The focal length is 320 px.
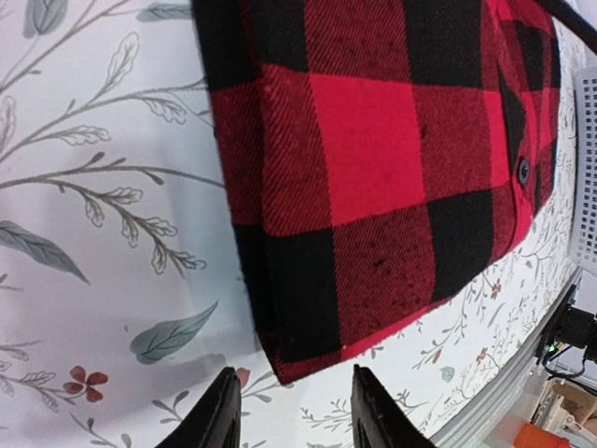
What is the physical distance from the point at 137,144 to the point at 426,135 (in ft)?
0.286

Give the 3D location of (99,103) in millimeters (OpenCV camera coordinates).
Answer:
(-52, -31, 69)

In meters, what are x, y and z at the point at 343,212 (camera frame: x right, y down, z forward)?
(0.013, -0.002, 0.083)

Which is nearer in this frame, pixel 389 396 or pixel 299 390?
pixel 389 396

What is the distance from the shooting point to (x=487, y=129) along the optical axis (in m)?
0.105

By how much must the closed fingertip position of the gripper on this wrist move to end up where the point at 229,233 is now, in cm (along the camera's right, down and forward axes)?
(-2.0, -4.8, 0.1)

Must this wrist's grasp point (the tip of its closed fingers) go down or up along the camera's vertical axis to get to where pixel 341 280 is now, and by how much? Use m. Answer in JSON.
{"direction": "up", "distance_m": 0.035}

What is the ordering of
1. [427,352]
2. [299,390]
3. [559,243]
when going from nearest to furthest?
[299,390], [427,352], [559,243]

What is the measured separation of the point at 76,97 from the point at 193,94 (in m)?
0.033

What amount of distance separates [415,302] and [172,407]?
9.3 centimetres

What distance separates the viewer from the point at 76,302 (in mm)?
74

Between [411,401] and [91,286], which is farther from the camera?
[411,401]

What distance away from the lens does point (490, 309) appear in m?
0.206

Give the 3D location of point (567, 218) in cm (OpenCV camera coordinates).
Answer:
(36.5, -0.1, 31.9)

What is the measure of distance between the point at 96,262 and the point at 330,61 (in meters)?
0.082

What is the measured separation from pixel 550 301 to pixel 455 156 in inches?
16.26

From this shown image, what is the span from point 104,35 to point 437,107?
10.4 cm

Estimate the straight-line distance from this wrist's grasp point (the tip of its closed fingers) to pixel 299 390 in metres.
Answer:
0.033

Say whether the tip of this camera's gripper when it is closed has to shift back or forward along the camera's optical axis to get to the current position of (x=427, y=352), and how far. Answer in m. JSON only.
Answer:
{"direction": "forward", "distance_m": 0.073}

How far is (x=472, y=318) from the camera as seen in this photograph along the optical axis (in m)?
0.191

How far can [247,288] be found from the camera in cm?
10.1

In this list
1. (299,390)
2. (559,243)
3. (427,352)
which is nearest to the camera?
(299,390)

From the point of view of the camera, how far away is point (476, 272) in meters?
0.117

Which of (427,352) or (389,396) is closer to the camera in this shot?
(389,396)

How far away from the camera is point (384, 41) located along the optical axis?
0.081 meters

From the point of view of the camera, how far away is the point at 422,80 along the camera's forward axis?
0.295 feet

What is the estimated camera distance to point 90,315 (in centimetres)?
7.6
